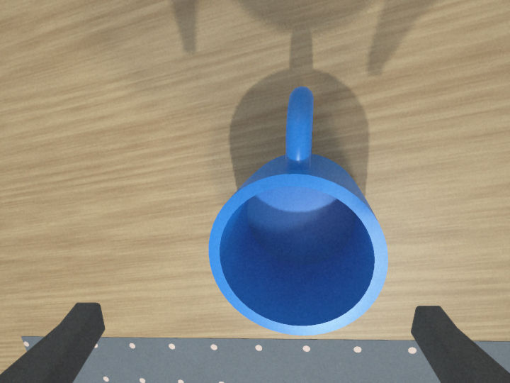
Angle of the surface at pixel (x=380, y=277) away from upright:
90°
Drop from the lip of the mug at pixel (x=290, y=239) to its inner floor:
5.1 cm
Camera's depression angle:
71°
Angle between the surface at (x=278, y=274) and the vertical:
2°
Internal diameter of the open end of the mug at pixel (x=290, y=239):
6.2 cm
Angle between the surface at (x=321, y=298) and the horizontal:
89°
